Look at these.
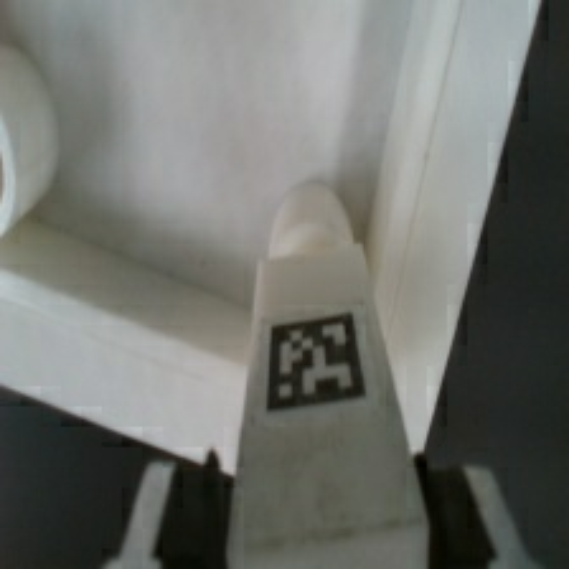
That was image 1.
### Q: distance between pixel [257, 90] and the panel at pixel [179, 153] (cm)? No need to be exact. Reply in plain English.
Straight line: 3 cm.

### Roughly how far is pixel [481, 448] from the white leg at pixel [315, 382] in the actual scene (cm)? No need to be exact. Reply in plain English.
13 cm or so.

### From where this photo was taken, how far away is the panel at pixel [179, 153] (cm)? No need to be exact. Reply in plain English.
It's 15 cm away.

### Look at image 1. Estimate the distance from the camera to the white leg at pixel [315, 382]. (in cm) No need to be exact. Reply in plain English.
Roughly 8 cm from the viewpoint.

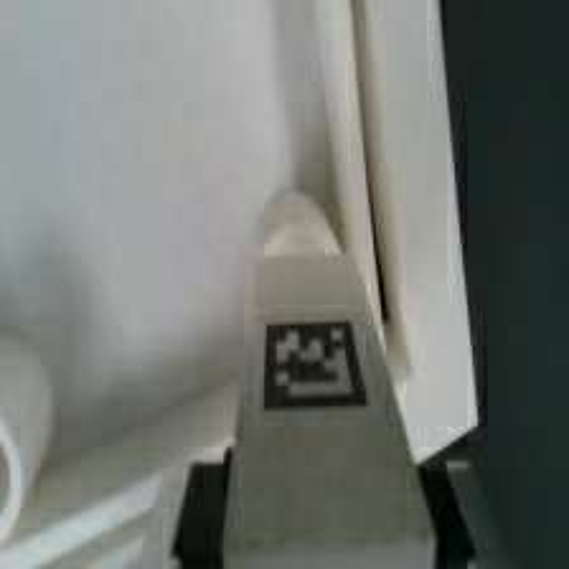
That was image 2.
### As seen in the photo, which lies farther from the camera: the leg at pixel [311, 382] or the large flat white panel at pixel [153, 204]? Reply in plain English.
The farther one is the large flat white panel.

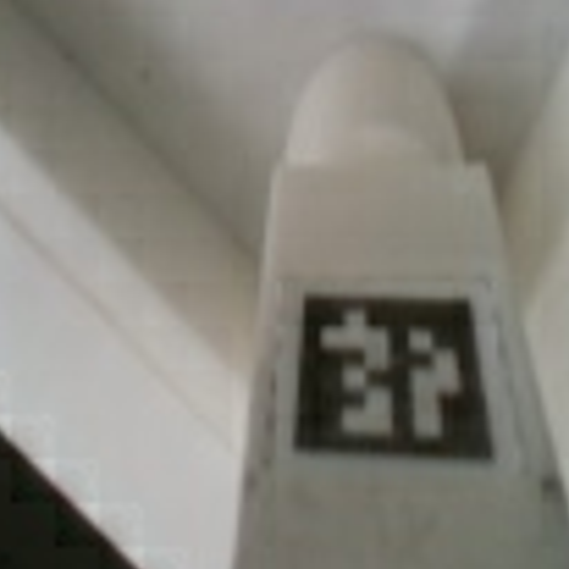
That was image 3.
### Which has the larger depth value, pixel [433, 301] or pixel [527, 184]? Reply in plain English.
I'd go with pixel [527, 184].

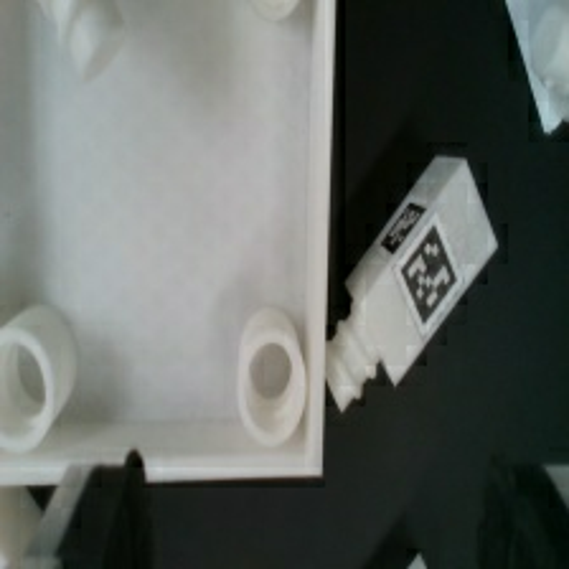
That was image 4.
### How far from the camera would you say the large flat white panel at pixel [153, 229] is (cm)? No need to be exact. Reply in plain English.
Roughly 20 cm.

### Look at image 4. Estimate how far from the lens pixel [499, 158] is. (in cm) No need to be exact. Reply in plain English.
Somewhere near 22 cm.

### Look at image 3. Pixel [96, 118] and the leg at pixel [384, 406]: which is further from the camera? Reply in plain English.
Pixel [96, 118].

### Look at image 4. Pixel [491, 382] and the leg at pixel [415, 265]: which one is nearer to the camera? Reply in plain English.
The leg at pixel [415, 265] is the nearer one.

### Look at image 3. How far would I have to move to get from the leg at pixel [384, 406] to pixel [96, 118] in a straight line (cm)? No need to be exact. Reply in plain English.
About 8 cm apart.

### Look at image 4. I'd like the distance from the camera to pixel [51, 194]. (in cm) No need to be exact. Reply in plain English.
About 20 cm.

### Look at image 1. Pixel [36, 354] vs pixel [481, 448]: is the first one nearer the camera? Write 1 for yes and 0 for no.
1

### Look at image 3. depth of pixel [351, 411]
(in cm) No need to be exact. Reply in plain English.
Close to 9 cm.

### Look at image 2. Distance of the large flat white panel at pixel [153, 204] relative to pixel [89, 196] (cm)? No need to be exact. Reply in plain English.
~2 cm

